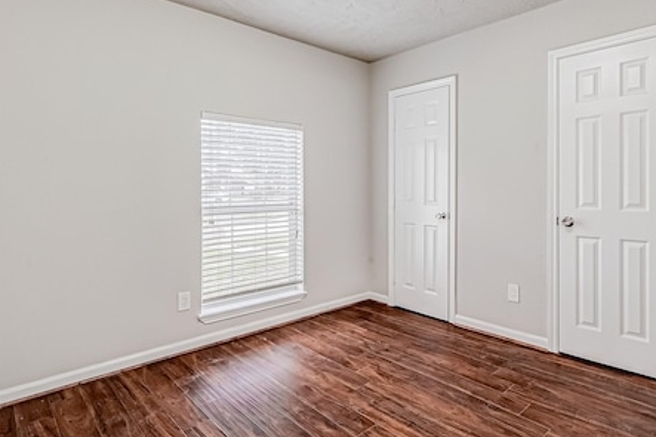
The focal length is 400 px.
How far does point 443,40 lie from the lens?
11.4 ft

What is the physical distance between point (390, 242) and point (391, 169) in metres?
0.75

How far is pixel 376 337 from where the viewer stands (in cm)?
332

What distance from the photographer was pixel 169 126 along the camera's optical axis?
9.74ft

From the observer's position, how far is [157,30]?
2875 millimetres

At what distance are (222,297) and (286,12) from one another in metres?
2.31

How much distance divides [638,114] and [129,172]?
338 cm

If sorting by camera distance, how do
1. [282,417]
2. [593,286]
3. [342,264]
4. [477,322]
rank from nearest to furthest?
[282,417] → [593,286] → [477,322] → [342,264]

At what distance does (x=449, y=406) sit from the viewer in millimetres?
2255

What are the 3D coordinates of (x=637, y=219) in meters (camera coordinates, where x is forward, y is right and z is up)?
(2.43, 2.00, -0.01)

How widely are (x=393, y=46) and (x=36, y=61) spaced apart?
276 centimetres

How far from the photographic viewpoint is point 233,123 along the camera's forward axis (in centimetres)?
331

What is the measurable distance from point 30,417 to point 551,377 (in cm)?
302

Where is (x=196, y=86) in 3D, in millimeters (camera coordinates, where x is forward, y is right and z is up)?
(3072, -994, 1013)

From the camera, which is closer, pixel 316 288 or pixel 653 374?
pixel 653 374

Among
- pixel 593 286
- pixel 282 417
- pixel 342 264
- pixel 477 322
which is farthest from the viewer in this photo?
pixel 342 264

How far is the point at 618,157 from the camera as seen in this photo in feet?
8.15

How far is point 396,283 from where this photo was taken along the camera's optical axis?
411 cm

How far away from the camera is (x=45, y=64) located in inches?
98.3

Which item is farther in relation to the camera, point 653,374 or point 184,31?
point 184,31

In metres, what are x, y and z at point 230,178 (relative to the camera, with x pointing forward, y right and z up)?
(3.34, -0.79, 0.34)

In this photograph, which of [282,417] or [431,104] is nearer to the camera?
[282,417]

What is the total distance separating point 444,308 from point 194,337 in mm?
2120
